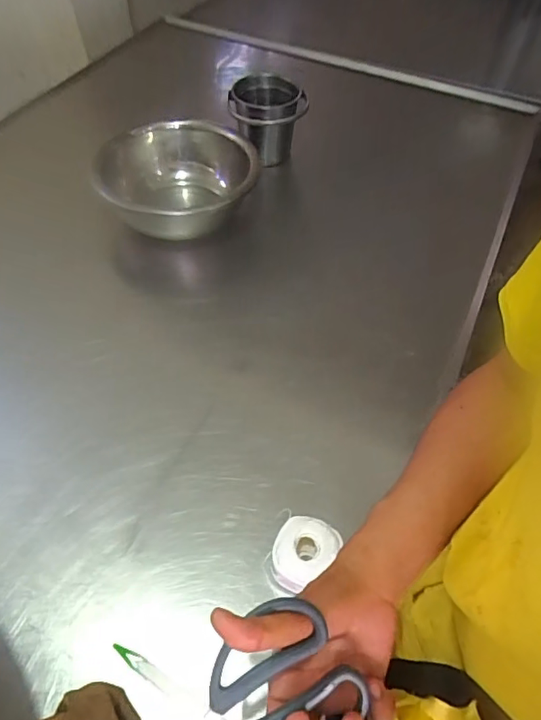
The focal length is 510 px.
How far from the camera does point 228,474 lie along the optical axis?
0.661 meters

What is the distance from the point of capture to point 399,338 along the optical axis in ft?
2.640

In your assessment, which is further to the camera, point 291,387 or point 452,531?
point 291,387

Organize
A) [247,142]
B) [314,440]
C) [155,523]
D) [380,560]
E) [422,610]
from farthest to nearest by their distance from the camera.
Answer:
[247,142] → [314,440] → [155,523] → [422,610] → [380,560]

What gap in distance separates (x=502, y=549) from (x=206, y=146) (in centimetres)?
88.5

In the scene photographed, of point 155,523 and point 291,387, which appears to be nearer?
point 155,523

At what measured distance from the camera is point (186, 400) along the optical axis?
0.726 m

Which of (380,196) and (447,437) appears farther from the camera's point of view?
(380,196)

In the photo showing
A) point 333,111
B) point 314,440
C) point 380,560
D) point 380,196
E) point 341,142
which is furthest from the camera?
point 380,196

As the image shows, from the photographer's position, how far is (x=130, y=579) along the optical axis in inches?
23.33

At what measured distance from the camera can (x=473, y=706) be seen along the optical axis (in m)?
0.424

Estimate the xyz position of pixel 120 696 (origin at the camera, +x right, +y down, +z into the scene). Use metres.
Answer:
(-0.152, 0.342, 0.518)

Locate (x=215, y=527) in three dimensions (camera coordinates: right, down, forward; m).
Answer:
(-0.067, 0.205, 0.623)

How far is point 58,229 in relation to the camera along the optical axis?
1592 millimetres

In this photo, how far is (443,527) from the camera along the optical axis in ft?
1.367

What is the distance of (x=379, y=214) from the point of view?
1738 millimetres

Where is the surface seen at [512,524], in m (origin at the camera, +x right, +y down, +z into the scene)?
(0.166, 0.113, 0.350)

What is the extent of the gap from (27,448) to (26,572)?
15.9cm

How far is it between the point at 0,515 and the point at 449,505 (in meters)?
0.521

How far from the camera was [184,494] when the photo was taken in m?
0.645

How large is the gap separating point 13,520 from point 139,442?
0.174m

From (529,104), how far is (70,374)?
1203 millimetres

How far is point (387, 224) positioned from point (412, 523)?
1529 millimetres
